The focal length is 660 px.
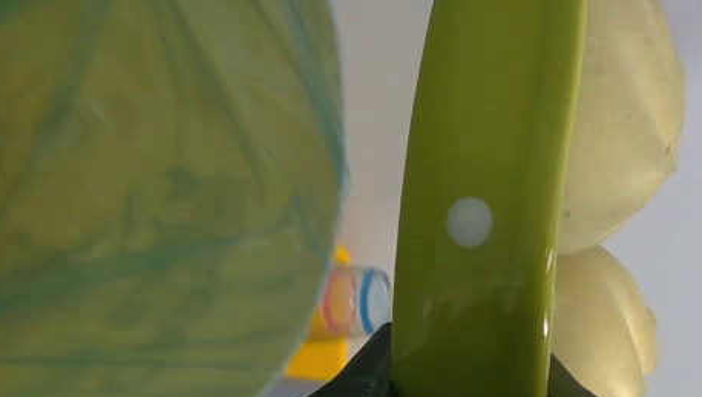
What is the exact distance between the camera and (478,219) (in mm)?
97

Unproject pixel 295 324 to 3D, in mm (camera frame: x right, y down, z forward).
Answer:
(-20, 46, 246)

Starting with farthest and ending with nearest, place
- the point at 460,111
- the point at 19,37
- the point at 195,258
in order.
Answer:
the point at 19,37
the point at 195,258
the point at 460,111

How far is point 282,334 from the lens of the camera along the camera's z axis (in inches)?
9.60

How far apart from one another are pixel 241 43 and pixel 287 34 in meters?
0.020

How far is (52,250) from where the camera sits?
324 mm

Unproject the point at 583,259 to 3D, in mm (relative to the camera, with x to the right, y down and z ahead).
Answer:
(54, 14, 149)

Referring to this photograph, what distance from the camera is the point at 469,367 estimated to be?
97 millimetres

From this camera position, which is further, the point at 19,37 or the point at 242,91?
the point at 19,37

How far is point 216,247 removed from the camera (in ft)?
0.938

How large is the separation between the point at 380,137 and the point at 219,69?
382 millimetres

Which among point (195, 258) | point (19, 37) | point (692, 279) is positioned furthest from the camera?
point (692, 279)

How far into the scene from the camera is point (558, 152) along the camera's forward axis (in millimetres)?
96

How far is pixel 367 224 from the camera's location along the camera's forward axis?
0.704 m

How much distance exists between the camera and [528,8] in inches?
3.88

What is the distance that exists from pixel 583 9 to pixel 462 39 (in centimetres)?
1.9

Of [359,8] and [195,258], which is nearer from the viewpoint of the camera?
[195,258]

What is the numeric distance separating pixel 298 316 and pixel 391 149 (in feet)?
1.425

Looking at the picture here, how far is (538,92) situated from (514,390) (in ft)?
0.145

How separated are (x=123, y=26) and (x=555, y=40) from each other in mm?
251

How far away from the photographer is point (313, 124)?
28.6 centimetres

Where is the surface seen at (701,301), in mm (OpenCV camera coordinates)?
(341, 98, 596)

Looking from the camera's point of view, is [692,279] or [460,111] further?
[692,279]
